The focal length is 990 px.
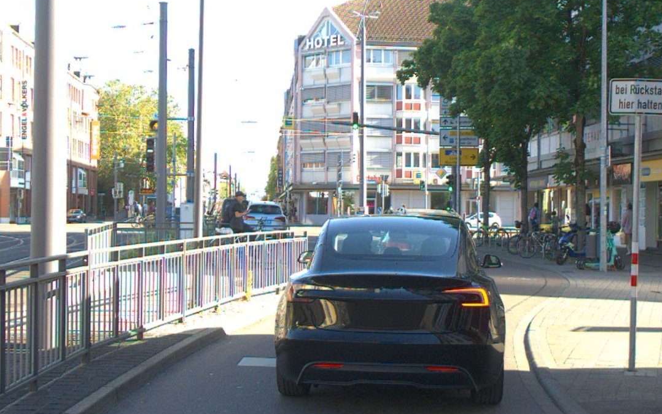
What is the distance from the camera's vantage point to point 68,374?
27.0ft

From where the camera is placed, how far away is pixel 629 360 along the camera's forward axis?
10201mm

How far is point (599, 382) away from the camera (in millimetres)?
8717

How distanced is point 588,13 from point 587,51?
2.60 meters

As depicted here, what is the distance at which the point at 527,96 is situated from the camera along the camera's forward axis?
28752 mm

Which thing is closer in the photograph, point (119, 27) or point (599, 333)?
point (599, 333)

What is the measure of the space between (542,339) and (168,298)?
434cm

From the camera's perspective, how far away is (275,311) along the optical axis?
13.8 meters

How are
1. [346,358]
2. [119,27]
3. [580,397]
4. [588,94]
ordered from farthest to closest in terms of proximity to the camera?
[588,94]
[119,27]
[580,397]
[346,358]

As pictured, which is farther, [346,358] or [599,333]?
[599,333]

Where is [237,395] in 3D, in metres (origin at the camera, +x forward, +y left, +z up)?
(8.13, 0.77, -1.47)

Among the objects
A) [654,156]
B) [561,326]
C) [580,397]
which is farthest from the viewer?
[654,156]

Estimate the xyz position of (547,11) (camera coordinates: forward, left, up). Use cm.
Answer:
(2747, -599, 514)

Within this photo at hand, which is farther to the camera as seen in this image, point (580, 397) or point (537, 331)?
point (537, 331)

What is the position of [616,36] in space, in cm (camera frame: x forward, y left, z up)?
(2741, -787, 449)

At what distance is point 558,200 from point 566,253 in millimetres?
18678

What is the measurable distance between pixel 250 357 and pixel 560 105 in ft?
66.3

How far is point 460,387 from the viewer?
285 inches

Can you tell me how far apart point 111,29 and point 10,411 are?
66.2 feet

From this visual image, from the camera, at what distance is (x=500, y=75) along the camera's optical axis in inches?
1095

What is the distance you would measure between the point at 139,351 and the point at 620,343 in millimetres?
5515

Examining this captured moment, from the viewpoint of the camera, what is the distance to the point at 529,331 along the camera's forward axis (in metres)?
12.6

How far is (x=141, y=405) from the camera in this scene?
7.61 meters
